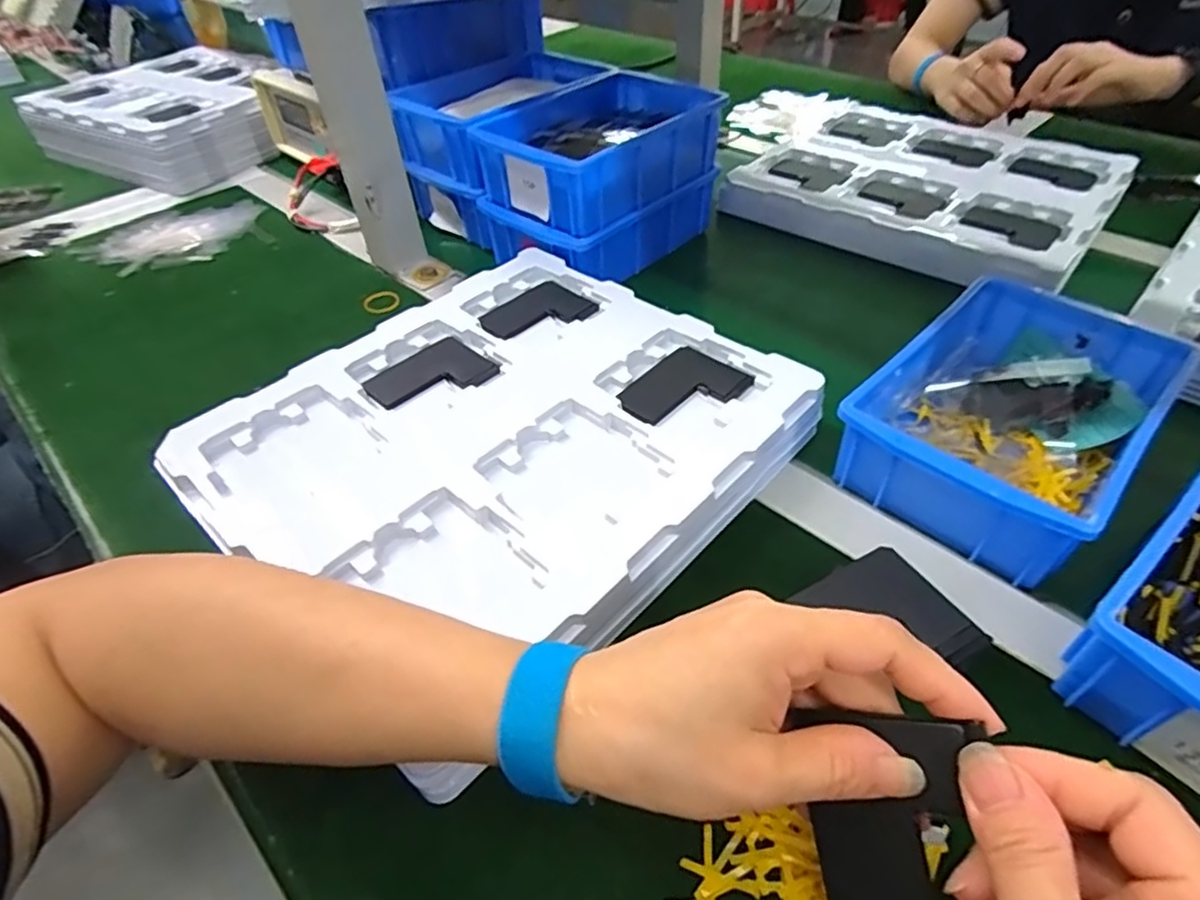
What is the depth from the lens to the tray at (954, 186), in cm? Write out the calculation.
Opposite edges: (735, 167), (1096, 237)
Actual size parallel to the image plane ≈ 38.2 cm
Size in the image = sqrt((1096 - 735)^2 + (237 - 167)^2) = 368 px
Focal length ≈ 640 px
Depth = focal length * actual size / size in the image = 640 * 38.2 / 368 = 66.4 cm
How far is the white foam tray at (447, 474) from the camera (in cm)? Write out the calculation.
Opposite edges: (155, 466), (824, 382)
Actual size parallel to the image plane ≈ 43.0 cm
Size in the image = sqrt((824 - 155)^2 + (466 - 382)^2) = 674 px
Depth = focal length * actual size / size in the image = 640 * 43.0 / 674 = 40.8 cm
